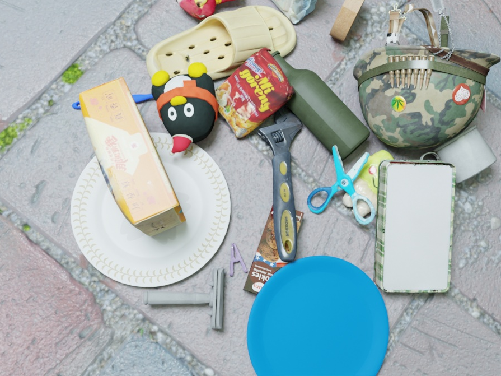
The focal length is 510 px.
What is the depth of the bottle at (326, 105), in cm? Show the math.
Endpoints: (272, 53), (358, 146)
Physical size ~ 20.8 cm
Size in the image = sqrt((358 - 272)**2 + (146 - 53)**2) = 127 px
Distance from the camera = focal length * physical size / size in the image = 510 * 20.8 / 127 = 83.5 cm
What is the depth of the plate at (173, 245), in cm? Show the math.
Endpoints: (69, 211), (230, 211)
Physical size ~ 25.2 cm
Size in the image = 230 - 69 = 161 px
Distance from the camera = focal length * physical size / size in the image = 510 * 25.2 / 161 = 79.8 cm
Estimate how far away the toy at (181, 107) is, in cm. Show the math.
Endpoints: (159, 70), (185, 150)
Physical size ~ 13.0 cm
Size in the image = sqrt((185 - 159)**2 + (150 - 70)**2) = 84 px
Distance from the camera = focal length * physical size / size in the image = 510 * 13.0 / 84 = 78.9 cm
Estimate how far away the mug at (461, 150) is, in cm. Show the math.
Endpoints: (437, 158), (478, 129)
Physical size ~ 8.2 cm
Size in the image = sqrt((478 - 437)**2 + (158 - 129)**2) = 50 px
Distance from the camera = focal length * physical size / size in the image = 510 * 8.2 / 50 = 83.6 cm
